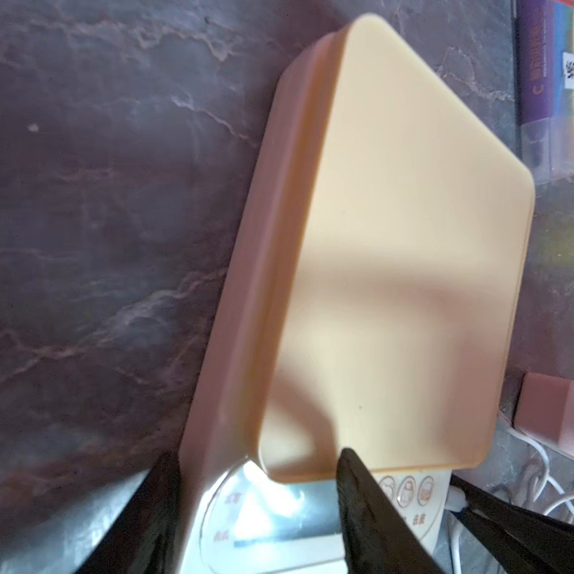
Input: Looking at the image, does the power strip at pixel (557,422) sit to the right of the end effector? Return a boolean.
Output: true
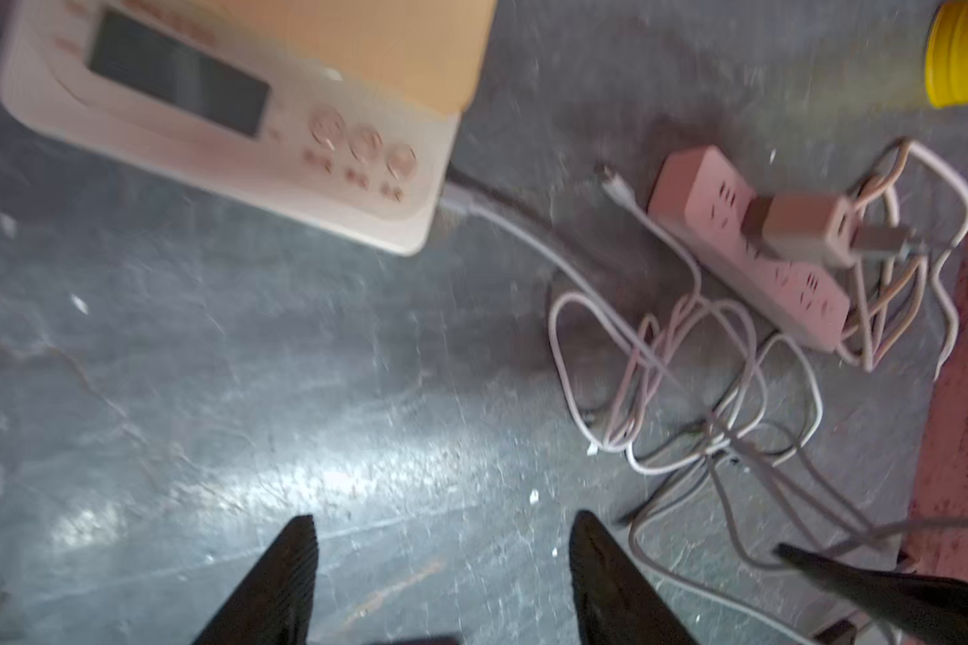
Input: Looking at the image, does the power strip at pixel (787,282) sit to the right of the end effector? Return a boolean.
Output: true
